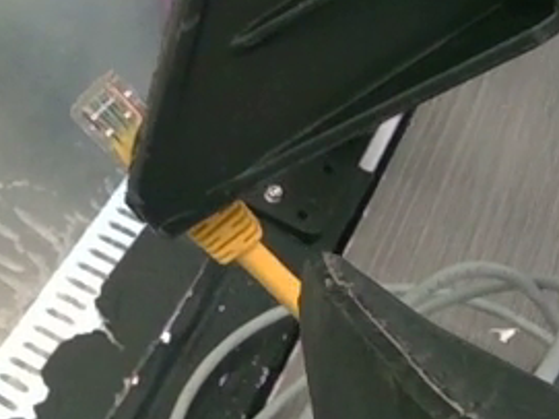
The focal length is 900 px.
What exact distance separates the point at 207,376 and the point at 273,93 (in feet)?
1.062

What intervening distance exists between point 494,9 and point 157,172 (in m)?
0.065

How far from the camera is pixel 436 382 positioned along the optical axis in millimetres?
91

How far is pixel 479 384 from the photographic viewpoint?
91 millimetres

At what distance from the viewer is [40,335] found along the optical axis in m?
0.463

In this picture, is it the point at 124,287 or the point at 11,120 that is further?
the point at 11,120

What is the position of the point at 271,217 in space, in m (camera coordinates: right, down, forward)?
(-0.007, 0.005, 0.530)

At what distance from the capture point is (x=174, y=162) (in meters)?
0.159

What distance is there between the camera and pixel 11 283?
0.476m

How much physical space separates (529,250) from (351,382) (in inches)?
18.54

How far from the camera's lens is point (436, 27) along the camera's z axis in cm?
16.0

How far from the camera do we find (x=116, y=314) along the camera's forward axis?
1.570ft

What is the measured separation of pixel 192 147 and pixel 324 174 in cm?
39.8

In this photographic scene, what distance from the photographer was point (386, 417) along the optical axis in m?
0.099

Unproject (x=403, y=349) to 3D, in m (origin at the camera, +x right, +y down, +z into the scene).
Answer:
(0.013, 0.015, 0.100)

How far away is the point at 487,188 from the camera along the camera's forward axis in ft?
1.918

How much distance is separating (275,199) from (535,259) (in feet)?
0.523

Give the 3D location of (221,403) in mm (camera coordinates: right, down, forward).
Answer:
(-32, 100, 466)
